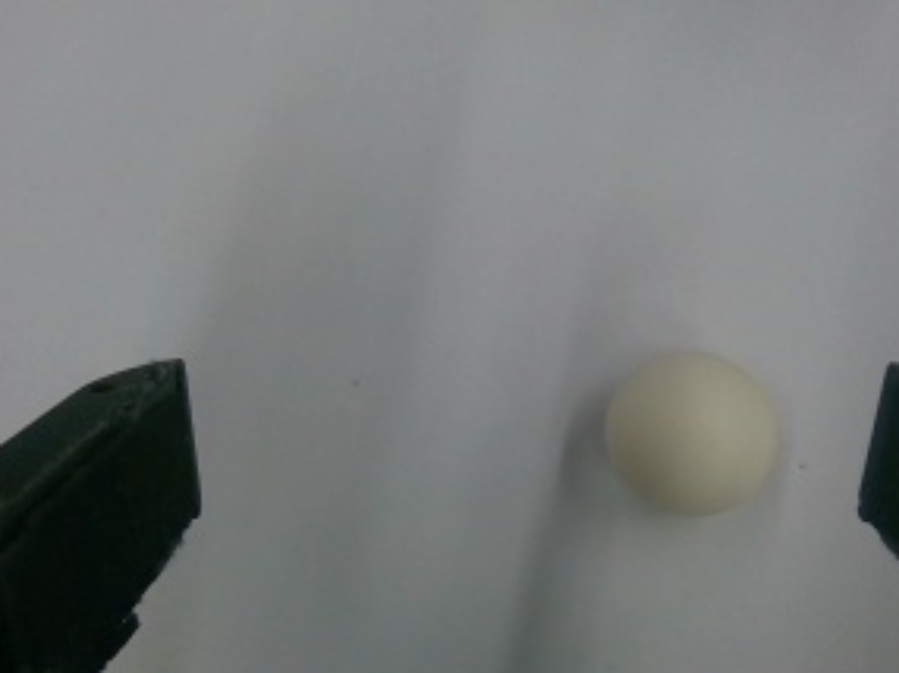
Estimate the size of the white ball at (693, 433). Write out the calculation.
True size ≈ 3.9 cm
Edges: (634, 374), (752, 492)
Size in pixels = sqrt((752 - 634)^2 + (492 - 374)^2) = 167 px
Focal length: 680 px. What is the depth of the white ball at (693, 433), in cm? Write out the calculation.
Distance from the camera = focal length * true size / size in pixels = 680 * 3.9 / 167 = 15.9 cm
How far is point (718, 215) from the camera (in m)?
0.204
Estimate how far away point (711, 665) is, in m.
0.183
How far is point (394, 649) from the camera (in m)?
0.198
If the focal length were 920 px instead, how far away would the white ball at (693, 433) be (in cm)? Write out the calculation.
Distance from the camera = focal length * true size / size in pixels = 920 * 3.9 / 167 = 21.5 cm
